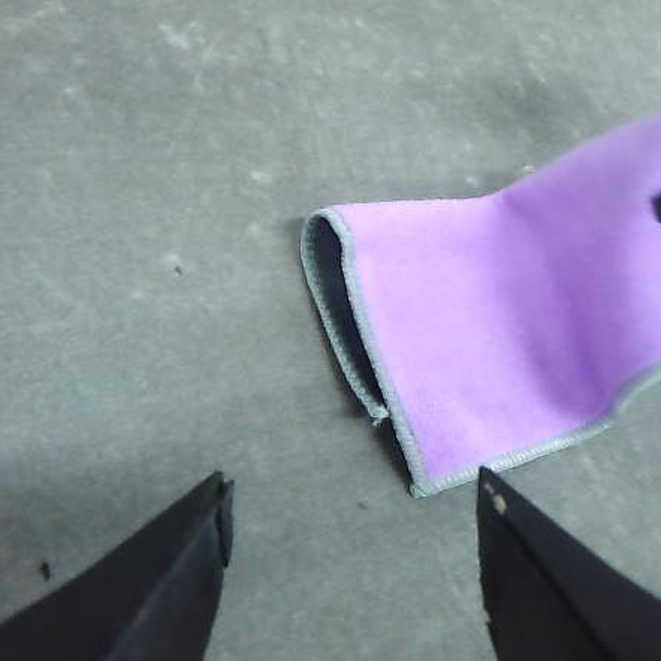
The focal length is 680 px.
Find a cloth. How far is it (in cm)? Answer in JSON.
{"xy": [497, 322], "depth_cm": 32.5}
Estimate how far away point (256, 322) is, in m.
0.29
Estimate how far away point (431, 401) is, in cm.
29.0
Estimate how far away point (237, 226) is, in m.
0.31
